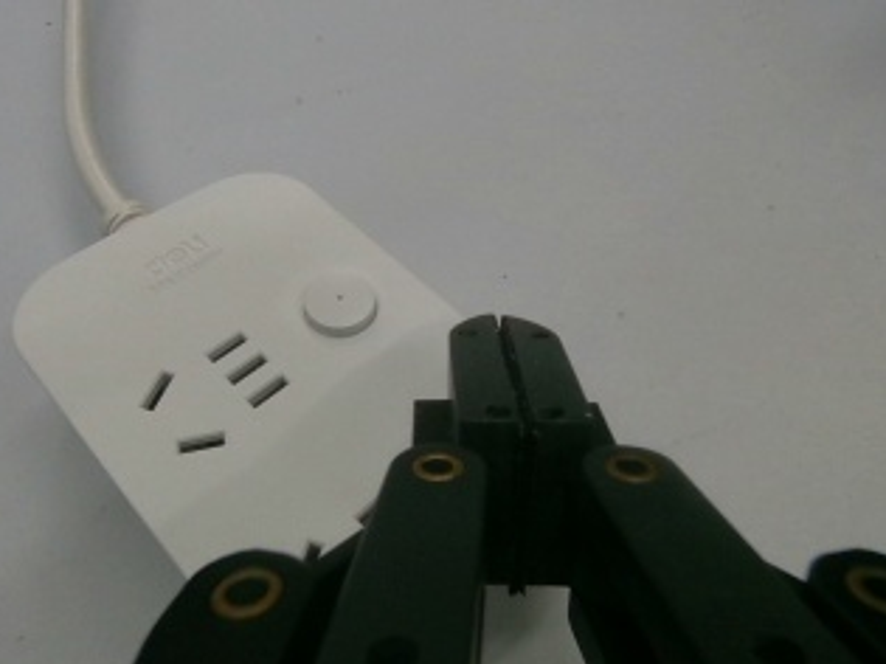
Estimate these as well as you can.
**Can you estimate how wide the round button actually is in cm?**
1.4

**the depth at the white power strip in cm?**
11.5

**Looking at this photo, what's the depth of the round button in cm?**
12.1

